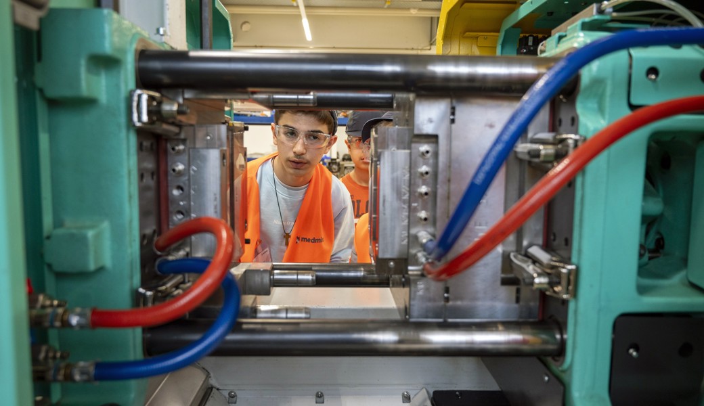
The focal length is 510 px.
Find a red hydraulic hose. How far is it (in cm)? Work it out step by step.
Position in the image: (191, 294)
Edges: (91, 325), (231, 231)
Span in the image = sqrt((231 - 91)**2 + (325 - 231)**2) = 169 px
True span ~ 26.4 cm
Depth = focal length * true span / span in the image = 510 * 26.4 / 169 = 79.7 cm
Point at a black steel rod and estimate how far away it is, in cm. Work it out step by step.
Position in the image: (337, 72)
Edges: (137, 67), (543, 72)
Span in the image = sqrt((543 - 137)**2 + (72 - 67)**2) = 406 px
True span ~ 74.1 cm
Depth = focal length * true span / span in the image = 510 * 74.1 / 406 = 93.1 cm
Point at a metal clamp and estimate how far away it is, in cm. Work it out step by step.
Position in the image: (547, 147)
Edges: (516, 153), (583, 140)
Span in the image = sqrt((583 - 516)**2 + (153 - 140)**2) = 68 px
True span ~ 12.2 cm
Depth = focal length * true span / span in the image = 510 * 12.2 / 68 = 91.5 cm
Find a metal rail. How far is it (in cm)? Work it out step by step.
Position in the image: (367, 337)
Edges: (144, 337), (561, 340)
Span in the image = sqrt((561 - 144)**2 + (340 - 337)**2) = 417 px
True span ~ 77.9 cm
Depth = focal length * true span / span in the image = 510 * 77.9 / 417 = 95.3 cm
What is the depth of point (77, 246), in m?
0.829
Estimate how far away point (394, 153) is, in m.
1.004
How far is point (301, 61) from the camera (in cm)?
93.1
